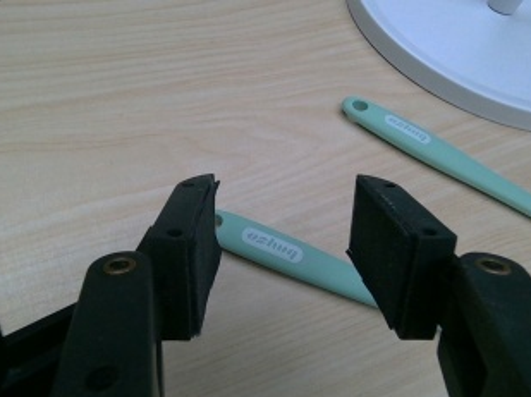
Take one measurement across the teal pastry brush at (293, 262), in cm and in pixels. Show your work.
True size ≈ 1.3 cm
Endpoints: (289, 275), (302, 243)
Apparent size = √((302 - 289)² + (275 - 243)²) = 35 px
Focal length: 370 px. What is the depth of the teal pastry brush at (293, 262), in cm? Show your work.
Distance = focal length × true size / apparent size = 370 × 1.3 / 35 = 13.7 cm
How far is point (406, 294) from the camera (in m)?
0.082
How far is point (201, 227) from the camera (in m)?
0.088
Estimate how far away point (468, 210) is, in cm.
17.3
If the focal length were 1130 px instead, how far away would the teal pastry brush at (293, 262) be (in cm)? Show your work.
Distance = focal length × true size / apparent size = 1130 × 1.3 / 35 = 42.0 cm
